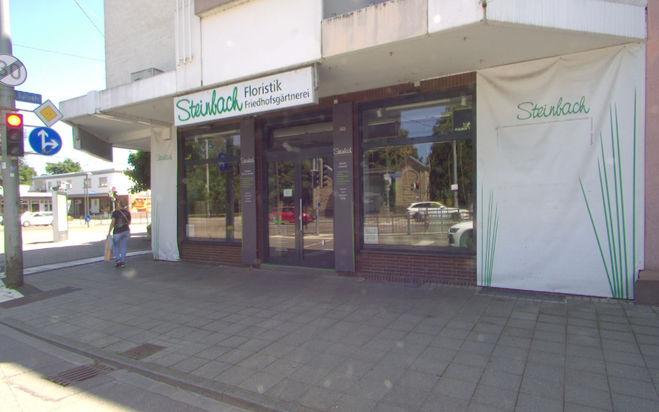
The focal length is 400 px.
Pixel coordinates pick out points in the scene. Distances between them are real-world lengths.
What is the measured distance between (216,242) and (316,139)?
326 centimetres

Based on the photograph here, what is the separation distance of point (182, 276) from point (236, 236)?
5.00ft

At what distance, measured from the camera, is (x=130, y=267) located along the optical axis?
9.44 metres

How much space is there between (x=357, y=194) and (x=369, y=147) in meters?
0.86

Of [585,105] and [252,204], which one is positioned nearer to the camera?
[585,105]

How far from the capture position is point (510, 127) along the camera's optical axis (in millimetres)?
6036

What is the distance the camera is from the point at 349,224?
7.33 metres

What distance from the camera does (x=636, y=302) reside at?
17.2ft

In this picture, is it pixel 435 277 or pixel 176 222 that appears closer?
pixel 435 277

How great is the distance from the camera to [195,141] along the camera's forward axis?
10.1m

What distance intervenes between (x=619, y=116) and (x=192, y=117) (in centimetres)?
654

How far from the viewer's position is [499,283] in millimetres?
6140

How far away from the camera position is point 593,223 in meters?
5.52

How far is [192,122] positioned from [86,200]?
227 feet

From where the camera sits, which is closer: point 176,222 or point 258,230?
point 258,230

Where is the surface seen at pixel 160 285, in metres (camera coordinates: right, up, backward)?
(-3.13, -1.42, -7.45)

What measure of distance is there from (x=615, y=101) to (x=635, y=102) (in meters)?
0.22

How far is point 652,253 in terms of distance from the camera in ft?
17.0

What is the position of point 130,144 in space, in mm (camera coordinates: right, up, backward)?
(-5825, 1717, -11799)

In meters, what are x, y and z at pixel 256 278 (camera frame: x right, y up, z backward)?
(-1.39, -1.33, -7.63)

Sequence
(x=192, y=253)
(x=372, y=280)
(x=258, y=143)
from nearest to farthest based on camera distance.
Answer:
(x=372, y=280) < (x=258, y=143) < (x=192, y=253)

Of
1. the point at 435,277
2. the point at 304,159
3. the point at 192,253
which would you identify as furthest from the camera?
the point at 192,253

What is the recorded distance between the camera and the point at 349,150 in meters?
7.29
